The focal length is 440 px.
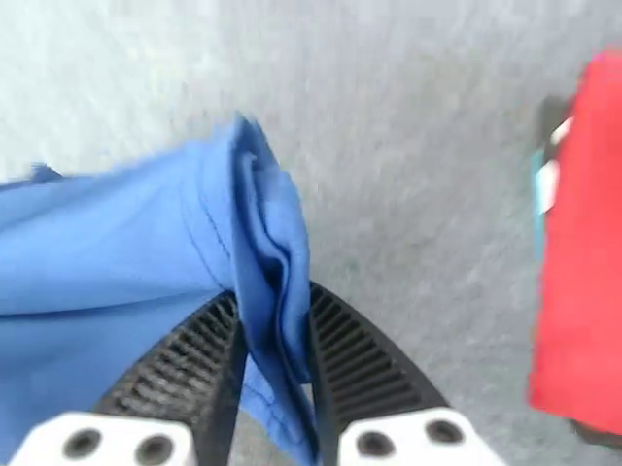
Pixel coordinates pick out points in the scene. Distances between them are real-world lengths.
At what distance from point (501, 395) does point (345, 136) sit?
0.557ft

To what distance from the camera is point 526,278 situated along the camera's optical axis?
0.775 ft

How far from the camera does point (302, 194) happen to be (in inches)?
10.88

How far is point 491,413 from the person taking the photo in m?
0.240

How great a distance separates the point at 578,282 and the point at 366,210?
11.7 cm

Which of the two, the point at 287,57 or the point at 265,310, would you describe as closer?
the point at 265,310

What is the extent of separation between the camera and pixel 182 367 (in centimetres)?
9.3

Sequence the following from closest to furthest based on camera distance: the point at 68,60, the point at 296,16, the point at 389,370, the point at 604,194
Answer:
1. the point at 389,370
2. the point at 604,194
3. the point at 296,16
4. the point at 68,60

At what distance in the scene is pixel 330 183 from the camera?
0.271m

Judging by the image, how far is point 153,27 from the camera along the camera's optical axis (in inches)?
12.35

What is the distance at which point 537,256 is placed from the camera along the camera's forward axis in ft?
0.770

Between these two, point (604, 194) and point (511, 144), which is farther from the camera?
point (511, 144)

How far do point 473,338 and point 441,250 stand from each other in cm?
5.1

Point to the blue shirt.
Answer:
[126,252]

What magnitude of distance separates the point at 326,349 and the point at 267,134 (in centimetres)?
20.4

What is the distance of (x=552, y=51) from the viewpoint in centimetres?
23.5

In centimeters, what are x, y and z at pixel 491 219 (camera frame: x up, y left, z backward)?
(0.5, -10.1, -24.2)

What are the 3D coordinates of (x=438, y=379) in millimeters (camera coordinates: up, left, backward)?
(-84, -75, -249)
